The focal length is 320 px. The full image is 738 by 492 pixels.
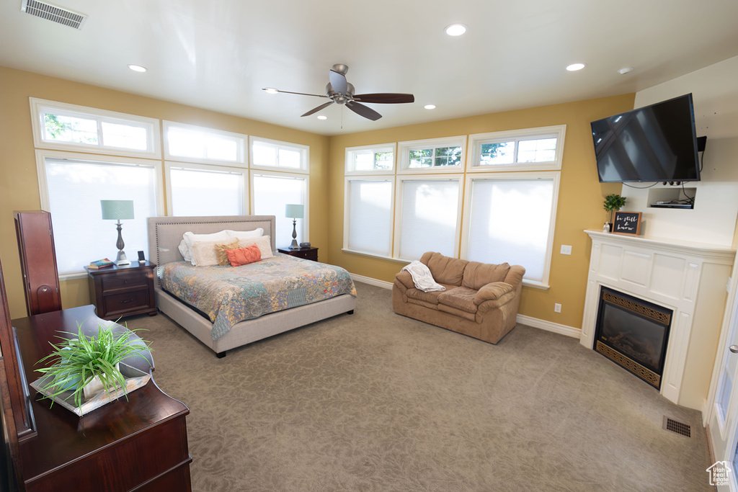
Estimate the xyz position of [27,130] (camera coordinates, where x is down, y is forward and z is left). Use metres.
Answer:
(-1.28, 3.55, 3.79)

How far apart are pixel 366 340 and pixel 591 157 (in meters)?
3.46

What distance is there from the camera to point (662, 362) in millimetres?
2961

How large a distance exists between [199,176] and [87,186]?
1365mm

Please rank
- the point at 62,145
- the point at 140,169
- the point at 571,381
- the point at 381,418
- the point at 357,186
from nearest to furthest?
the point at 381,418 → the point at 571,381 → the point at 62,145 → the point at 140,169 → the point at 357,186

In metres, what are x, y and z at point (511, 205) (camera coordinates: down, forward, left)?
(-0.57, 4.51, -2.01)

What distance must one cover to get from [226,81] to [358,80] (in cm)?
151

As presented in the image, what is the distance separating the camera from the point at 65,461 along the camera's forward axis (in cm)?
107

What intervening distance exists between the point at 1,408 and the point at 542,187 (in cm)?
505

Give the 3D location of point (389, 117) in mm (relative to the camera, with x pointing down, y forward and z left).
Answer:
(-1991, 4930, -317)

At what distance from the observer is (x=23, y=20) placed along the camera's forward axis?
2.44 metres

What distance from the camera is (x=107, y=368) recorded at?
1.31m

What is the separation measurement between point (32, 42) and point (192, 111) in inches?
77.2

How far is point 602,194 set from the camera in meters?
3.79

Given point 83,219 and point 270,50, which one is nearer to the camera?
point 270,50

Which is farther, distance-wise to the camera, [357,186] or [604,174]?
[357,186]

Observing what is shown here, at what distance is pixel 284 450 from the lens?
216 centimetres

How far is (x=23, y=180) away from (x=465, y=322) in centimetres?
535

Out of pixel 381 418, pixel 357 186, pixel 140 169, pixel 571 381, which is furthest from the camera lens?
pixel 357 186

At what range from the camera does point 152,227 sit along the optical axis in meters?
4.48

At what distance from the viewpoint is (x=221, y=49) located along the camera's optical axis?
2.84 m

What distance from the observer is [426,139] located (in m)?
5.22

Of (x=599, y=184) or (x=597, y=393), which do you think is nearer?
(x=597, y=393)
